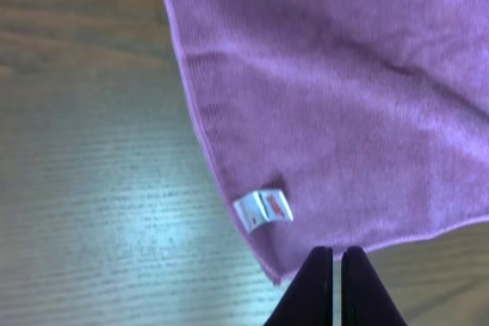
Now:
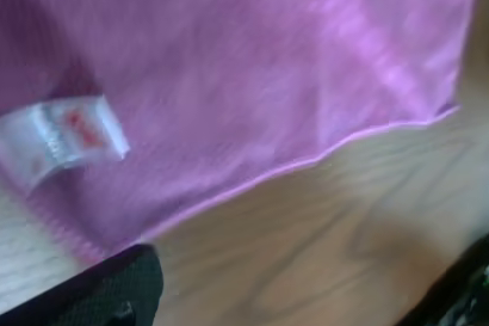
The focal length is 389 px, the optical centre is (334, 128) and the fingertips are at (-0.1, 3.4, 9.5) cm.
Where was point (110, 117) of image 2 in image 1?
[285, 200]
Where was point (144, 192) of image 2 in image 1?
[307, 241]
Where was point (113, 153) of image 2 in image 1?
[288, 218]
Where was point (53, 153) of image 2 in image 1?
[261, 215]
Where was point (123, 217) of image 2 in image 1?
[294, 253]
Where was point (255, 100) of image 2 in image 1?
[379, 190]
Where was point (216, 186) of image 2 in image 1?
[353, 244]
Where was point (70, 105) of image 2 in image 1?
[268, 193]
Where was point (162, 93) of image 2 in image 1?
[317, 186]
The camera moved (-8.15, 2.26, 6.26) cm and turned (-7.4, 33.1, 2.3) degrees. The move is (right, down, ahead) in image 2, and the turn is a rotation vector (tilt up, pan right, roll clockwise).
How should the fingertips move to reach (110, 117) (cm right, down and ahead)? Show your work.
In image 1: (285, 200)
Lens distortion: small
With the camera's turn undone = (285, 200) rotated by (7.4, -33.1, -2.3) degrees = (11, 169)
Disparity in x = 11 − 110 = -99 px
Pixels from centre = 11 − 334 = -323 px
Depth = (focal length × move right − pixels from centre × move ahead) ÷ disparity = (389 × (-8.15) − (-323) × 6.26) ÷ (-99) = (-3170.35 − (-2021.98)) ÷ (-99) = -1148.37 ÷ (-99) = 11.6 cm
Right of the camera = (x − centre x) × depth ÷ focal length = (110 − 334) × 11.6 ÷ 389 = -6.7 cm
Down from the camera = (y − centre y) × depth ÷ focal length = (117 − 128) × 11.6 ÷ 389 = -0.3 cm
Offset = (right, down, depth) − fingertips = (-6.7, -0.3, 11.6) − (-0.1, 3.4, 9.5) = (-6.6, -3.7, 2.1) cm
Between the fingers? no
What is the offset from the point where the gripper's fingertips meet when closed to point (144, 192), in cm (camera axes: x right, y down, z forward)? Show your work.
In image 1: (307, 241)
Lens distortion: small
With the camera's turn undone = (307, 241) rotated by (7.4, -33.1, -2.3) degrees = (51, 213)
Disparity in x = 51 − 144 = -93 px
Pixels from centre = 51 − 334 = -283 px
Depth = (focal length × move right − pixels from centre × move ahead) ÷ disparity = (389 × (-8.15) − (-283) × 6.26) ÷ (-93) = (-3170.35 − (-1771.58)) ÷ (-93) = -1398.77 ÷ (-93) = 15.0 cm
Right of the camera = (x − centre x) × depth ÷ focal length = (144 − 334) × 15.0 ÷ 389 = -7.3 cm
Down from the camera = (y − centre y) × depth ÷ focal length = (192 − 128) × 15.0 ÷ 389 = 2.5 cm
Offset = (right, down, depth) − fingertips = (-7.3, 2.5, 15.0) − (-0.1, 3.4, 9.5) = (-7.2, -0.9, 5.5) cm
Between the fingers? no
